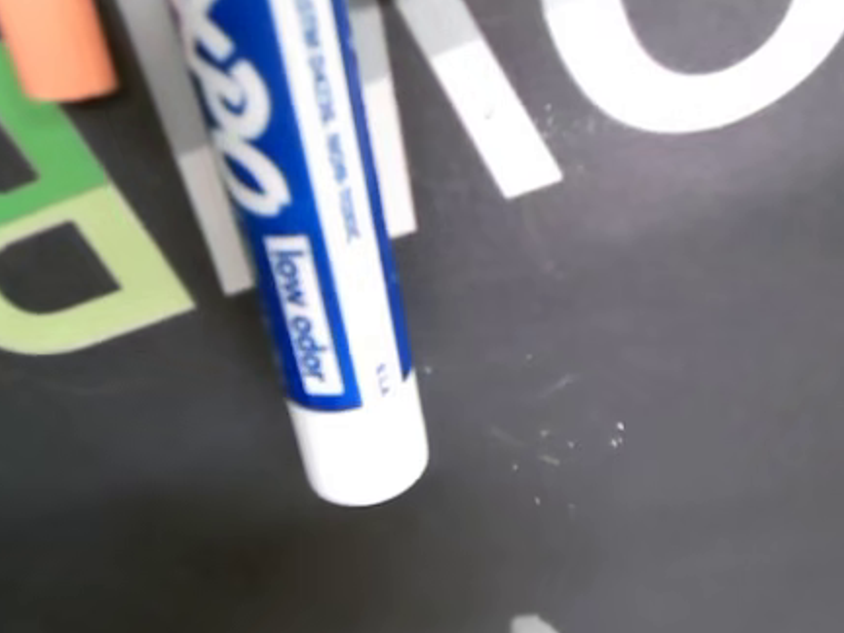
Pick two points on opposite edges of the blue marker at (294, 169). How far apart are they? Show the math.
Actual span ≈ 1.5 cm
Opposite edges: (227, 186), (369, 151)
Apparent span = sqrt((369 - 227)^2 + (186 - 151)^2) = 146 px
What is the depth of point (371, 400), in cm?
8.7
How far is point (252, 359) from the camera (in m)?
0.104
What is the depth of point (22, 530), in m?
0.121
